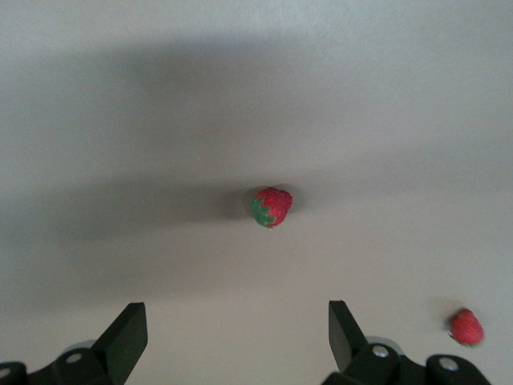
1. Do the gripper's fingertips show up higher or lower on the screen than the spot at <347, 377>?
Higher
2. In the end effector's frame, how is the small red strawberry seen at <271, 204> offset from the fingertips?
Right: 0.022m, up: 0.040m, forward: 0.098m
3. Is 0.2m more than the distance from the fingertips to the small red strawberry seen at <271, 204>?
Yes
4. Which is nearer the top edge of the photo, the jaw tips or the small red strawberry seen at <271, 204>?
The small red strawberry seen at <271, 204>
